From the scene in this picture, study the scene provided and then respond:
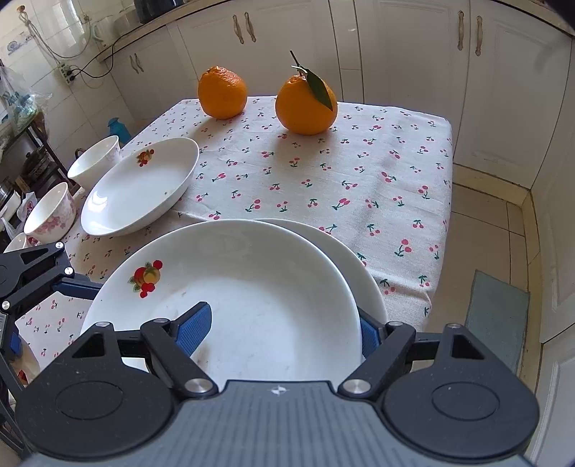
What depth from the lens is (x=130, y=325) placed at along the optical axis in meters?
0.147

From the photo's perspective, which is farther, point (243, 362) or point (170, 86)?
point (170, 86)

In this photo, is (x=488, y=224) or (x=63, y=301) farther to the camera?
(x=488, y=224)

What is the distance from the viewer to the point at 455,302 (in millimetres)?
663

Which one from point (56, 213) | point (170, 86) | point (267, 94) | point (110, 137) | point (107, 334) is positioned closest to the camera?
point (107, 334)

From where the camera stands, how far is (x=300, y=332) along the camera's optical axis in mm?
136

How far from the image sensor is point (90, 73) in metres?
1.170

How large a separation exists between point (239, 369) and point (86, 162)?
461 mm

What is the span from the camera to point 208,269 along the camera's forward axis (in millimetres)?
169

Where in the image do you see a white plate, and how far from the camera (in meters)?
(252, 287), 0.158 meters

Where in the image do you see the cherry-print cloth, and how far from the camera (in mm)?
[323,162], 290 mm

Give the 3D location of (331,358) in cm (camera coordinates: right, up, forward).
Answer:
(2.4, -5.2, 11.4)

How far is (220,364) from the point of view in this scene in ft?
0.446

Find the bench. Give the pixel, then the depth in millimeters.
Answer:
[395,172], 260 millimeters

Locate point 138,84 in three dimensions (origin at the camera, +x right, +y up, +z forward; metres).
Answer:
(-0.918, 1.053, 1.325)

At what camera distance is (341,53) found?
75.4 centimetres

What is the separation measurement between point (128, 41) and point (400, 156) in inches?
64.64

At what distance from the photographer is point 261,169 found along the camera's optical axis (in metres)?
0.302

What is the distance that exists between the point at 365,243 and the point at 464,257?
0.750 metres

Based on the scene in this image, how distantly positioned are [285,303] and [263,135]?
277 mm
